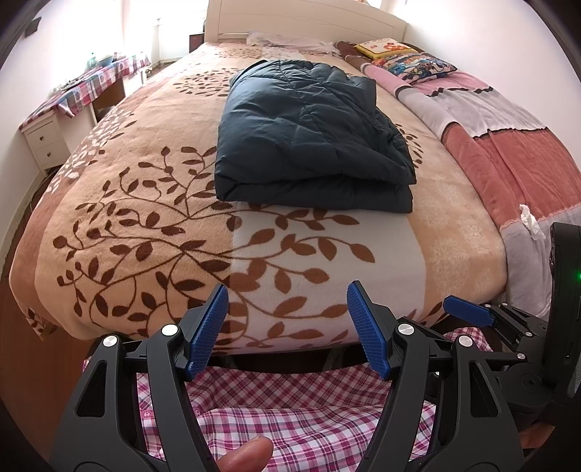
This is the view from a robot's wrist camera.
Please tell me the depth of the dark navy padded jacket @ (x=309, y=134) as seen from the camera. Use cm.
22.5 centimeters.
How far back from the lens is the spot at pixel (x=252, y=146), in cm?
21.6 centimeters.
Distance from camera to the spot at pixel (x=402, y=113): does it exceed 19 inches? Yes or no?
Yes.
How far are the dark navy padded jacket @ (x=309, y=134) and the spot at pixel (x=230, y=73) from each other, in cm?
66.8 centimeters.
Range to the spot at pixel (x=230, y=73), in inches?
24.9 inches.
